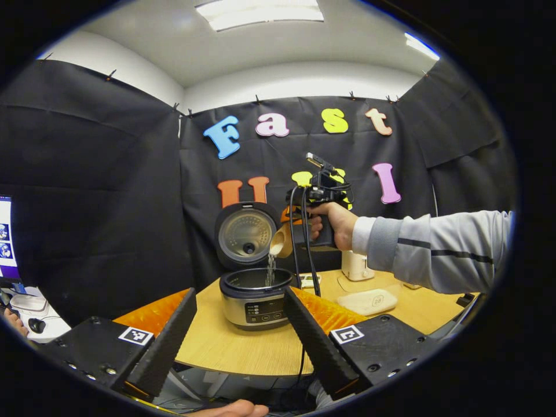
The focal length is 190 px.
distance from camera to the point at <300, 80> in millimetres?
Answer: 1245 millimeters
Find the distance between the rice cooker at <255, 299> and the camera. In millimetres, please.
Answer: 401 millimeters
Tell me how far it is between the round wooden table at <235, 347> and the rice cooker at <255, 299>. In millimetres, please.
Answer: 161 millimeters
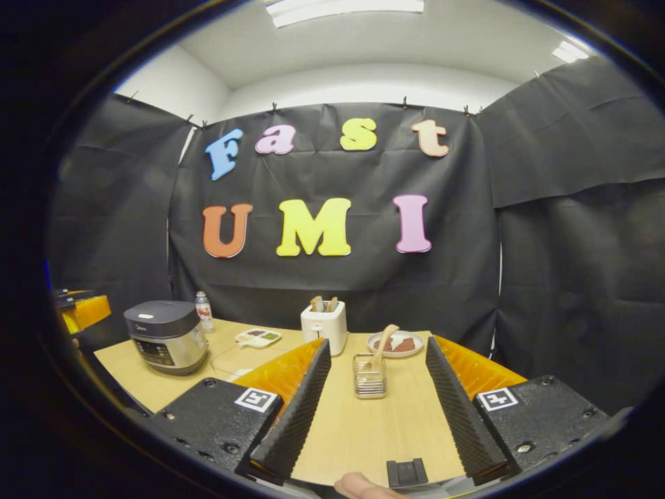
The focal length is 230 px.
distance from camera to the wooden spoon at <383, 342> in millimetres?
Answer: 527 millimeters
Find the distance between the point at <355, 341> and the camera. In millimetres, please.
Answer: 781 millimeters
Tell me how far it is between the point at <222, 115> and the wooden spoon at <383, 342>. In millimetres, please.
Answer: 1597 millimeters
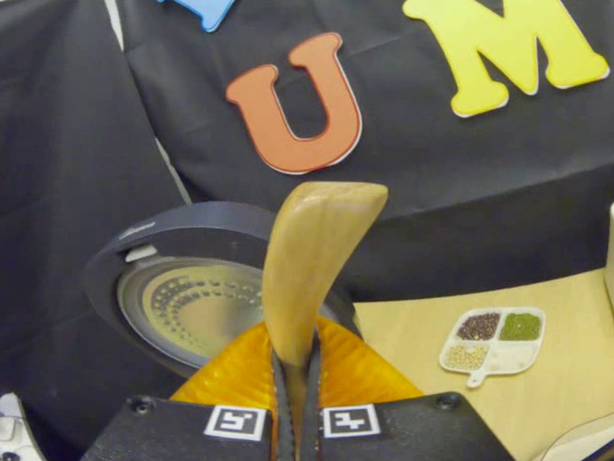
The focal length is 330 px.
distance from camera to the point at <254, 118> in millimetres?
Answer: 669 millimeters
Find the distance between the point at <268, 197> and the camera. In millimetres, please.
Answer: 737 millimeters
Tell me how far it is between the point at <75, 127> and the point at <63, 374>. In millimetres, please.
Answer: 818 millimeters
